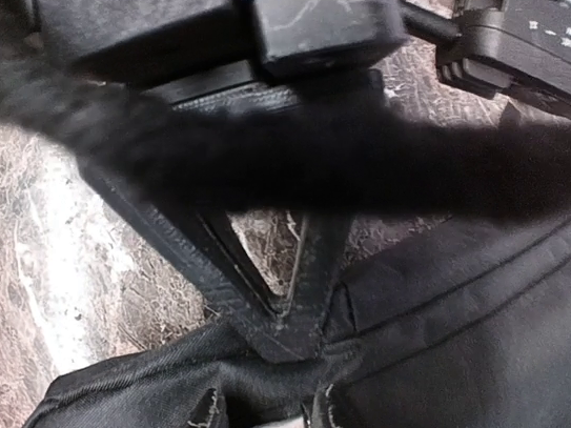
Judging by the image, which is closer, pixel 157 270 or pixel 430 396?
pixel 430 396

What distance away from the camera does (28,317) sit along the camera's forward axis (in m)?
0.173

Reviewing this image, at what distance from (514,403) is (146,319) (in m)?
0.203

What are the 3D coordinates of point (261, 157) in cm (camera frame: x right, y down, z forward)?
(-0.5, -1.1, 6.9)

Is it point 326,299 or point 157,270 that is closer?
point 326,299

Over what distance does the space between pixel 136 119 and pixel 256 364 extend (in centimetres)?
9.8

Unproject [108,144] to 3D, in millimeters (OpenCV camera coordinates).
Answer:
(-35, -14, 66)

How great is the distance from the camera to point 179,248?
0.082 meters

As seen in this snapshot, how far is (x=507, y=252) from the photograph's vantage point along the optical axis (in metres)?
0.152

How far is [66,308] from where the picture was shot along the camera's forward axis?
7.13 inches

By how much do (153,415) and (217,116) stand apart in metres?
0.122

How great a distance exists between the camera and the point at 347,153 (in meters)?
0.067

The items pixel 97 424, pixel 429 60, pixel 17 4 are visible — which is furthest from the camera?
pixel 429 60

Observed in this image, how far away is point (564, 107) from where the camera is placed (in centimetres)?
7.8

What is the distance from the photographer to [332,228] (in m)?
0.078

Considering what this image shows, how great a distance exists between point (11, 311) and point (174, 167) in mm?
189

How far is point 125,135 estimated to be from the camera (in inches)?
2.55

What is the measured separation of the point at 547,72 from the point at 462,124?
9.30 inches

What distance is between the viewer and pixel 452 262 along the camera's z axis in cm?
14.6

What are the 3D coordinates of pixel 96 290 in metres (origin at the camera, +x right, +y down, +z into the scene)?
(-0.111, 0.044, 0.188)

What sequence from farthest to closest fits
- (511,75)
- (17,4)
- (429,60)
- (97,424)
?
1. (429,60)
2. (97,424)
3. (511,75)
4. (17,4)

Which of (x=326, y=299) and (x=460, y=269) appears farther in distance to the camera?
(x=460, y=269)

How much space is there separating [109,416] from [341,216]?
0.126 m
